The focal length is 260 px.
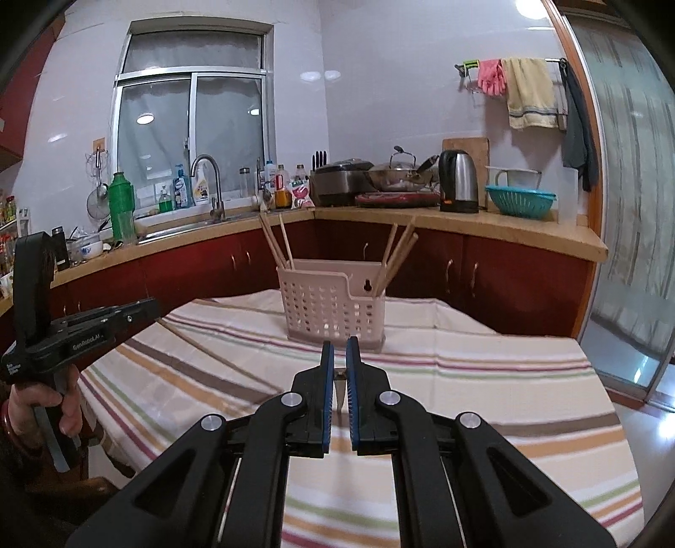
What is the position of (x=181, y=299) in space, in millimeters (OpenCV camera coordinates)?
(-599, 59, 845)

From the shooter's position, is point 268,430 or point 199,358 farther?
point 199,358

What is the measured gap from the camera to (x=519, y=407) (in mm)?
265

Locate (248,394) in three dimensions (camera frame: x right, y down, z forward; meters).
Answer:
(-0.137, 0.167, 0.347)

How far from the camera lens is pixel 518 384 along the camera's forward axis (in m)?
0.306

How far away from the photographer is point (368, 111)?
1.401 m

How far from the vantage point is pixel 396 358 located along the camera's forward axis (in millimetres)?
414

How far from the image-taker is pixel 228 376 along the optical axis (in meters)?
0.387

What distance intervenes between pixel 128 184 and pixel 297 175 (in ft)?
3.131

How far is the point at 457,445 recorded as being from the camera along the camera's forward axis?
0.061 m

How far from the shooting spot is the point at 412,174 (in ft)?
3.156

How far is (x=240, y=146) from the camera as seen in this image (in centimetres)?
149.5

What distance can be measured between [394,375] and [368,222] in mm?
662

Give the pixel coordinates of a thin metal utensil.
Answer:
(340, 390)

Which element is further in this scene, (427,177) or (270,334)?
(427,177)

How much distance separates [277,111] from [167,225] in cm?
103.7

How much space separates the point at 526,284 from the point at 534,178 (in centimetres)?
50.2

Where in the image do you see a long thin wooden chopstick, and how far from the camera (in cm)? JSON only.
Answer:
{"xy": [203, 346], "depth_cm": 47.2}

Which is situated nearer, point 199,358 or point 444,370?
point 444,370
